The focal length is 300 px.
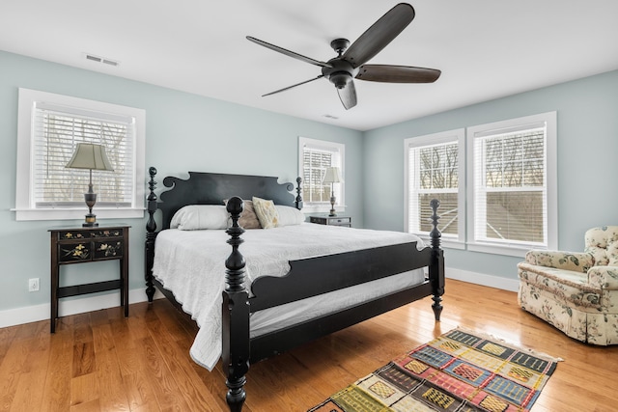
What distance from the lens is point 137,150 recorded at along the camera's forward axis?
10.8 ft

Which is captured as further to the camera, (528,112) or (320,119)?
(320,119)

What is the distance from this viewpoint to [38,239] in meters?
2.82

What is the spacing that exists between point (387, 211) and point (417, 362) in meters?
3.40

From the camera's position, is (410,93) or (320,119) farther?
(320,119)

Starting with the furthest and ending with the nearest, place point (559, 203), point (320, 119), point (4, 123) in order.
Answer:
point (320, 119), point (559, 203), point (4, 123)

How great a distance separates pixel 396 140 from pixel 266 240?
3561mm

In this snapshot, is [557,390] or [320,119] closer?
[557,390]

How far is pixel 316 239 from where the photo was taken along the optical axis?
237 cm

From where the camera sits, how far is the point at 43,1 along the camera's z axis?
6.57 feet

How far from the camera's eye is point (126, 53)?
2.69 meters

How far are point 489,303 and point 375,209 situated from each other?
254cm

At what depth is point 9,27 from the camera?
2299mm

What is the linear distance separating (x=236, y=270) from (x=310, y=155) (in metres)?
3.65

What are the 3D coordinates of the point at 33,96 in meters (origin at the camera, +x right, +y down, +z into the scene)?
(-2.53, -1.00, 2.77)

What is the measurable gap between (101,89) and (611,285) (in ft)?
15.9

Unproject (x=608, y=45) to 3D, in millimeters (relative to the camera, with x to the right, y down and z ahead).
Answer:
(2536, -1356, 2553)

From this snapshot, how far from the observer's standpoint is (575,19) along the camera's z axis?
7.15ft

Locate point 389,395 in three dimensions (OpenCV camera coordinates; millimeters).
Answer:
(457, 1072, 1709)

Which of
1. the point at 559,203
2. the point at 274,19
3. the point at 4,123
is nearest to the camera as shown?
the point at 274,19

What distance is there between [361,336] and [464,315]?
3.80 feet

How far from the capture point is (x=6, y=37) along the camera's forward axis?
243 cm

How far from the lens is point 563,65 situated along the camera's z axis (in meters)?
2.93
